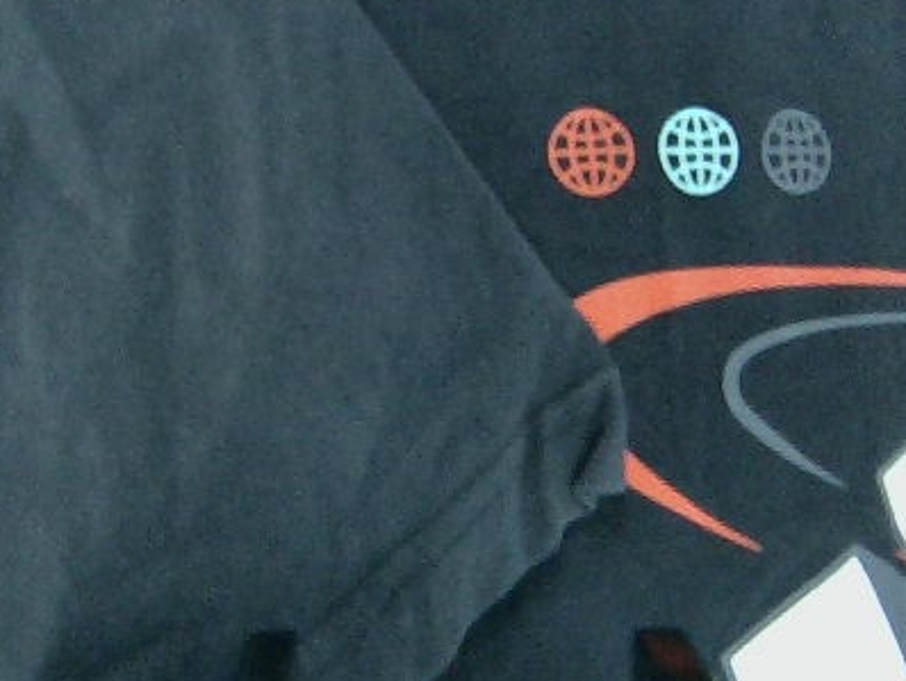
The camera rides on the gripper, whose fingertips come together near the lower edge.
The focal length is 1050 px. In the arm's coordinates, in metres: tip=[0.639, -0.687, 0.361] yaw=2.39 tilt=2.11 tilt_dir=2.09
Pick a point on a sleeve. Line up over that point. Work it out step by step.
Sleeve: at (235, 367)
Going straight down, the gripper lands at: (472, 675)
Gap right in the image ≈ -0.015 m
Gap up in the image ≈ -0.048 m, after correcting for the viewing angle (in raw pixels, the point is above the landing spot)
Image right, in the arm's axes = (cos(yaw), sin(yaw)) = (cos(2.39), sin(2.39)) = (-0.731, 0.683)
Image up, in the arm's axes = (-sin(yaw), cos(yaw)) = (-0.683, -0.731)
Move = gap right × image right + gap up × image up = -0.015 × (-0.731, 0.683) + (-0.048) × (-0.683, -0.731) = (0.044, 0.025) m
New position = tip + move = (0.639, -0.687) + (0.044, 0.025) = (0.683, -0.662) m
Length of the move = √(0.044² + 0.025²) = 0.051 m
Lined up before the move (within 0.02 m)? 0.051 ≥ 0.02, so no
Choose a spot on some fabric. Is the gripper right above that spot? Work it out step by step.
Fabric: at (695, 174)
Going straight down, the gripper lands at: (472, 675)
Gap right in the image ≈ 0.084 m
Gap up in the image ≈ -0.096 m, after correcting for the viewing angle (in raw pixels, the point is above the landing spot)
Image right, in the arm's axes = (cos(yaw), sin(yaw)) = (cos(2.39), sin(2.39)) = (-0.731, 0.683)
Image up, in the arm's axes = (-sin(yaw), cos(yaw)) = (-0.683, -0.731)
Move = gap right × image right + gap up × image up = 0.084 × (-0.731, 0.683) + (-0.096) × (-0.683, -0.731) = (0.004, 0.128) m
New position = tip + move = (0.639, -0.687) + (0.004, 0.128) = (0.643, -0.559) m
Length of the move = √(0.004² + 0.128²) = 0.128 m
Lined up (within 0.02 m)? 0.128 ≥ 0.02, so no
